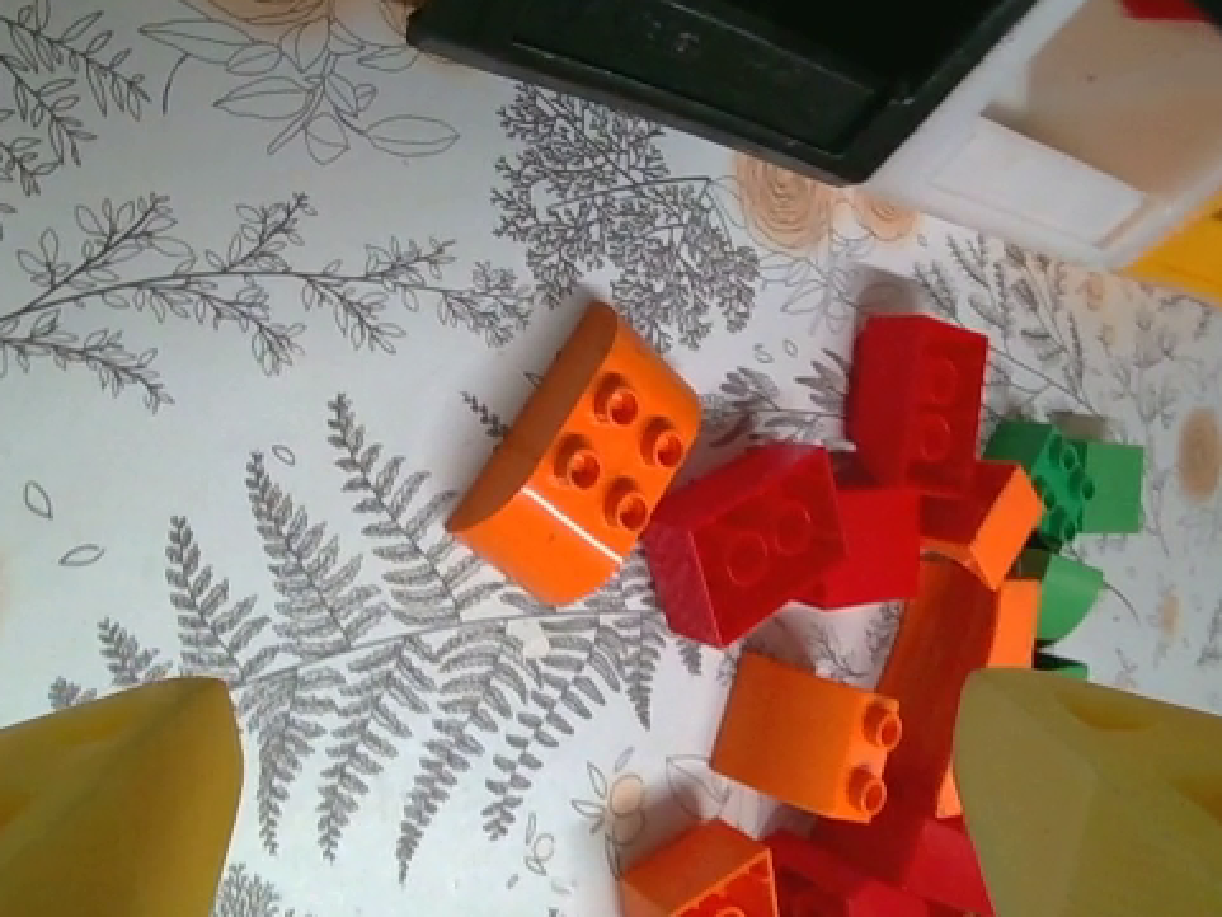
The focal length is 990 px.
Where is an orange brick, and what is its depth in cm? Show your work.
Pixel: (809, 740)
Endpoints: (725, 713), (885, 766)
Size in the image = sqrt((885 - 725)**2 + (766 - 713)**2) = 169 px
Actual size ~ 4.2 cm
Depth = focal length * actual size / size in the image = 990 * 4.2 / 169 = 24.6 cm
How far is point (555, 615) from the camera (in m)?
0.228
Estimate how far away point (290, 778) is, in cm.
19.3
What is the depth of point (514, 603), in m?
0.222
